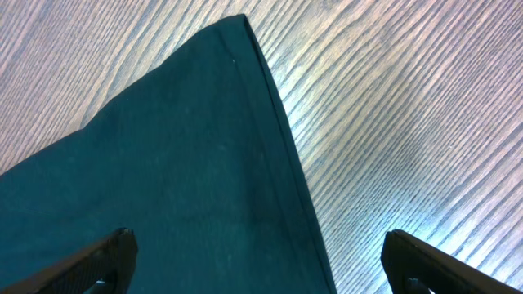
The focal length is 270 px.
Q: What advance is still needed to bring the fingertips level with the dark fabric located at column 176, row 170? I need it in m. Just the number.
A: 0.121
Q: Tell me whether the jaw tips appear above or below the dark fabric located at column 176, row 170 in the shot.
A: below
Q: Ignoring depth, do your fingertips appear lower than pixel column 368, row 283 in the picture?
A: no
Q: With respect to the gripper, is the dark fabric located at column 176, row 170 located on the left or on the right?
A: left
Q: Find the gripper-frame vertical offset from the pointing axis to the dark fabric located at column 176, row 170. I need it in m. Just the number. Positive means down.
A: 0.040
